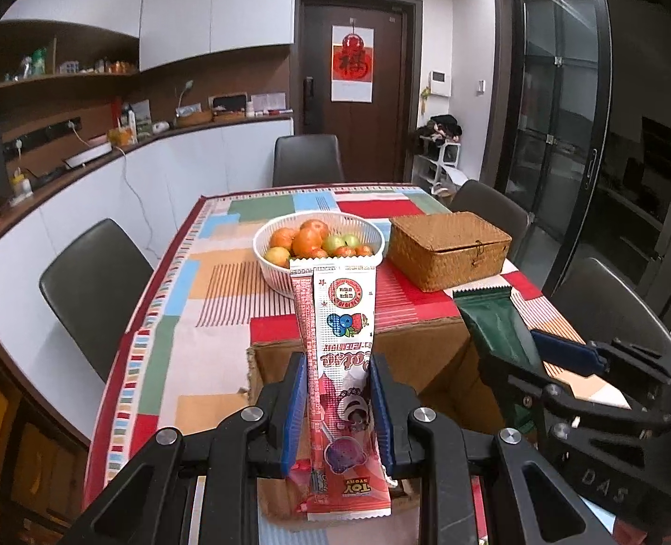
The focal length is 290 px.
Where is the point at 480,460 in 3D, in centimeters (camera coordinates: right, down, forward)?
(3.9, 4.9, 5.7)

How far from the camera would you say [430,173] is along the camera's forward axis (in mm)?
2059

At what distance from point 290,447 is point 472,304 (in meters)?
0.12

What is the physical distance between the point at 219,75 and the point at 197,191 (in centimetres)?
85.7

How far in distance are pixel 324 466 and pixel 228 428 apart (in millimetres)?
50

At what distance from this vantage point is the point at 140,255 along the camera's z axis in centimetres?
74.6

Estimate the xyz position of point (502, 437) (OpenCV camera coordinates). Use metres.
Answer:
(0.046, 0.044, 0.059)

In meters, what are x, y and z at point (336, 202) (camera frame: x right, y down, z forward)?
(0.003, -0.230, 0.919)

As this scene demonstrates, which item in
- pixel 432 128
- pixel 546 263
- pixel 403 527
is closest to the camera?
pixel 403 527

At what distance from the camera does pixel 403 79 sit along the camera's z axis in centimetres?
190.4

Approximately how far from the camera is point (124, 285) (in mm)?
658

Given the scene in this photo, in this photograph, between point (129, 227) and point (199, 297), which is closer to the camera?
point (199, 297)

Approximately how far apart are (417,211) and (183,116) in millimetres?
1636

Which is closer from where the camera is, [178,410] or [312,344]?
[312,344]

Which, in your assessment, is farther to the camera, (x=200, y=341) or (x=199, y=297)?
(x=199, y=297)

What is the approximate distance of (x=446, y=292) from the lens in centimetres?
52.6

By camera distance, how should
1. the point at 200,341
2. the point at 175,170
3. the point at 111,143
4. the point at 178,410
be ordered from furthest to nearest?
the point at 175,170 > the point at 111,143 > the point at 200,341 > the point at 178,410

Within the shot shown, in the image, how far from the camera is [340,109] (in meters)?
2.01

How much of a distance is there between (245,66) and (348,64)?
0.78 meters

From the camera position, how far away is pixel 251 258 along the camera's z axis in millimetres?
621

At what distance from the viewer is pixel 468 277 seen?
547mm

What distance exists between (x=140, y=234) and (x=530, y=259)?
87.82 inches

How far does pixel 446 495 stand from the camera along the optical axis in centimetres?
4.4
